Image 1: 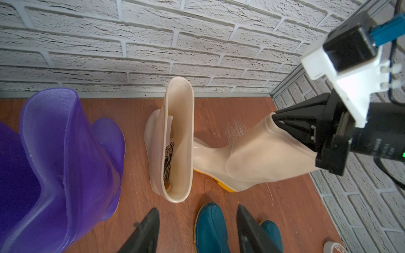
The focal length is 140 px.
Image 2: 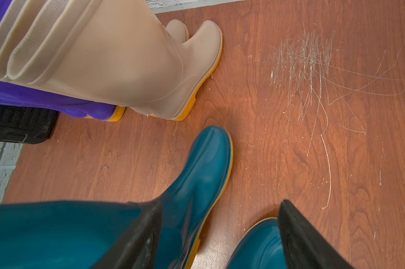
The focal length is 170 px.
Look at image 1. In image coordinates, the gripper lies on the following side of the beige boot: left.
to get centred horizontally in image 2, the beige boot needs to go right.
